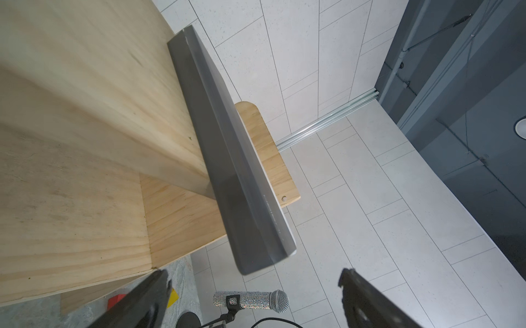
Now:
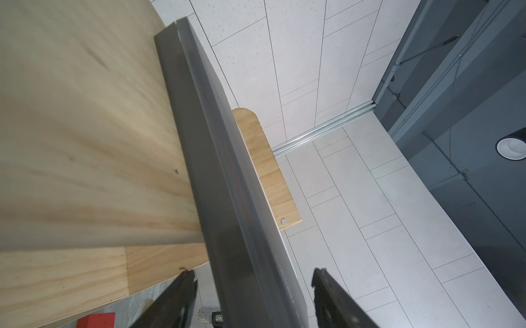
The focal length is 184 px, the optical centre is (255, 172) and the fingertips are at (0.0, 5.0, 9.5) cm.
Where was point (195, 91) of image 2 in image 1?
[201, 84]
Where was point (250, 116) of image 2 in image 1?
[251, 108]
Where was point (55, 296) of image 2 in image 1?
[95, 263]
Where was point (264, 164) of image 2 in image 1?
[266, 150]
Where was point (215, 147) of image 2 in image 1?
[218, 123]
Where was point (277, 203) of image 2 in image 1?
[278, 183]
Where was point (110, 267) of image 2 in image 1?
[136, 245]
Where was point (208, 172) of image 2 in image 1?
[213, 141]
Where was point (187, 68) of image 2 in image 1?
[194, 67]
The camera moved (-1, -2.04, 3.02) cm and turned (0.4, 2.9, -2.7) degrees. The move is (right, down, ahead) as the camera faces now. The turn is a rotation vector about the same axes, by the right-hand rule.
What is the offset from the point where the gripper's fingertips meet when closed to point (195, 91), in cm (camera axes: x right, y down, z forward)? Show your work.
Match in image 1: (201, 84)
Lens distortion: small, but non-square pixels can throw off triangulation
Depth ≈ 10.3 cm
Right of the camera ≈ -3.4 cm
Down from the camera ≈ -4.3 cm
From the fingertips = (right, down, depth) - fingertips = (-3.4, -4.3, 10.3) - (0.0, 5.0, 9.5) = (-3.4, -9.3, 0.8) cm
If I closed now, would that point be between the fingertips? no
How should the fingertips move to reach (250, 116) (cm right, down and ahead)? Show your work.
Match in image 1: (251, 108)
Lens distortion: small
Without the rotation = (251, 108) rotated by (-0.4, -2.9, 2.7) degrees = (245, 109)
Shift in y = 109 - 116 = -7 px, too small to triangulate
Depth ≈ 30.1 cm
Right of the camera ≈ -0.9 cm
Down from the camera ≈ -8.5 cm
From the fingertips = (right, down, depth) - fingertips = (-0.9, -8.5, 30.1) - (0.0, 5.0, 9.5) = (-0.9, -13.5, 20.6) cm
If I closed now, would that point be between the fingertips? no
